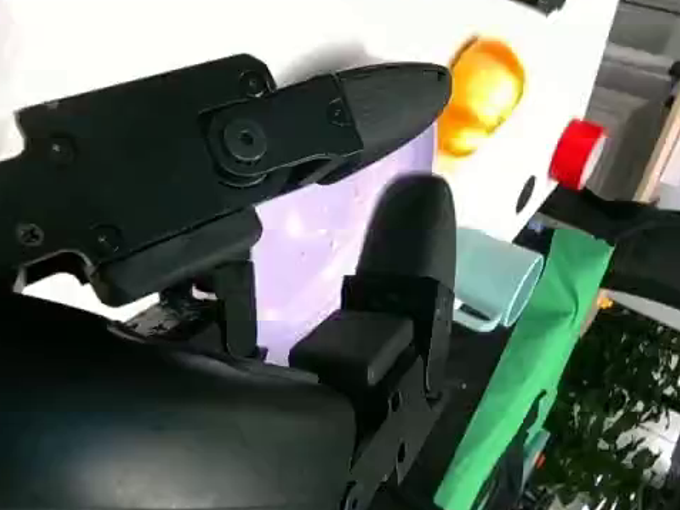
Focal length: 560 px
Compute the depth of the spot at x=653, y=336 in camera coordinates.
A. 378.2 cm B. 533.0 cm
A.
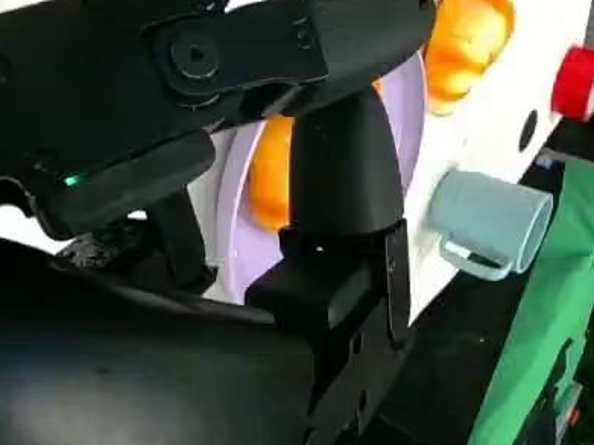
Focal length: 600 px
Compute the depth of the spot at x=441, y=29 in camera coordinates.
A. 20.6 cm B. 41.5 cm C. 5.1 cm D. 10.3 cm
B.
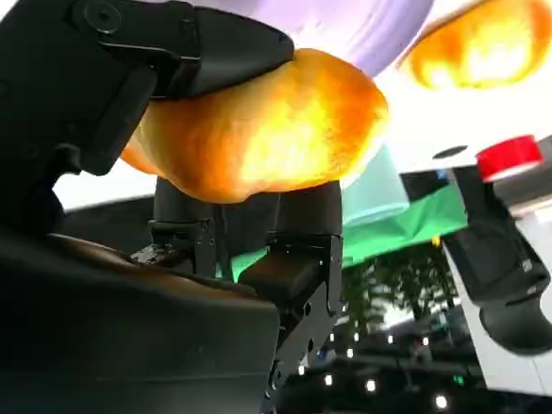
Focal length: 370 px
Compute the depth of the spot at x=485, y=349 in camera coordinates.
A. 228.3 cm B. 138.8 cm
A.
